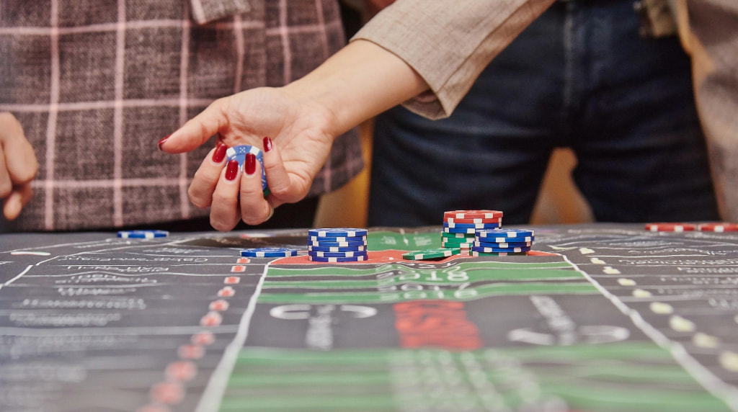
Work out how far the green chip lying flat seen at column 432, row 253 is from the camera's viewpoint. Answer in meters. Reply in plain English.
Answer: The green chip lying flat seen at column 432, row 253 appears at a camera distance of 0.637 m.
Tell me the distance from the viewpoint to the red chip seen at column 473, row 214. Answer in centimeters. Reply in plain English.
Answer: From the lens, the red chip seen at column 473, row 214 is about 69.9 cm away.
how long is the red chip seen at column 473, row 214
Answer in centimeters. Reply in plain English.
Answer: The estimate for the length of the red chip seen at column 473, row 214 is 4.1 cm.
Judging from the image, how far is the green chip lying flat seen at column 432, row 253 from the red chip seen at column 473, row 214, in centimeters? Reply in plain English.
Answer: The real-world distance between the green chip lying flat seen at column 432, row 253 and the red chip seen at column 473, row 214 is approximately 7.5 cm.
